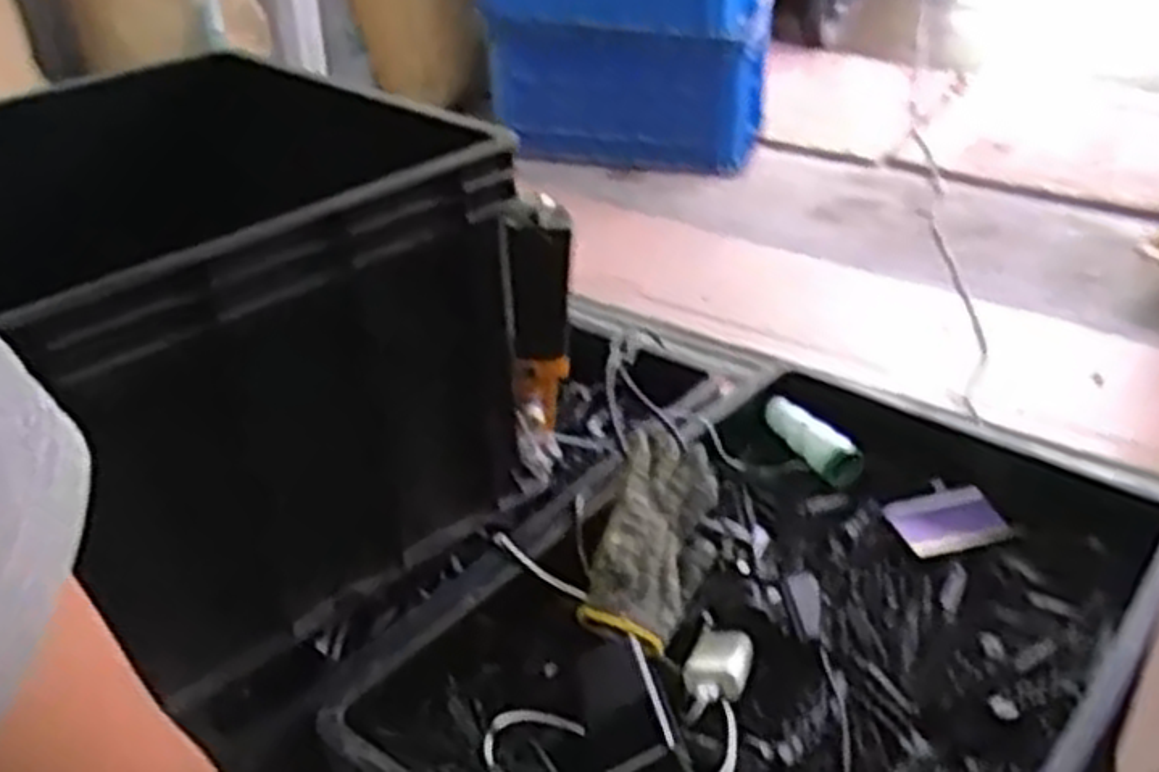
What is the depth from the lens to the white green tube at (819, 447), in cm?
105.4
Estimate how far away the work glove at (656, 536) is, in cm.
89.9
